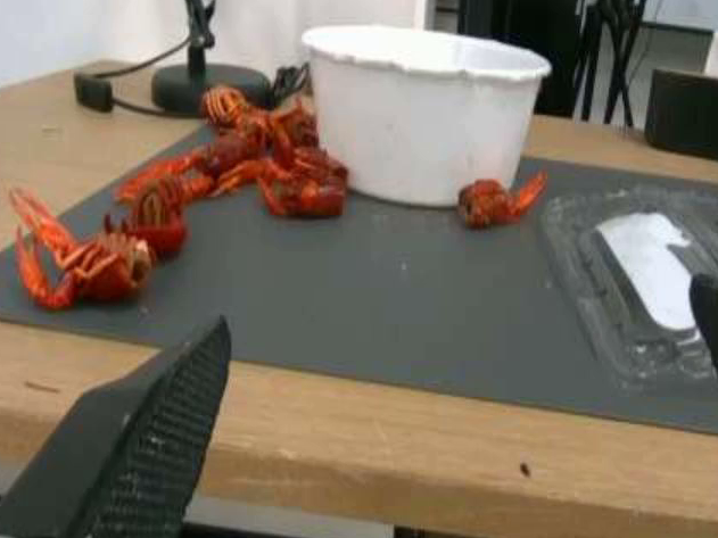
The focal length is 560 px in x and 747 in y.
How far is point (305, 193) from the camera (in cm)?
41.8
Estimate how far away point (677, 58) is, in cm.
253.6
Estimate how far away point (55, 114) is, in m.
0.603
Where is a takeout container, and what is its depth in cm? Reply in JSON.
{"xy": [423, 110], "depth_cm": 42.7}
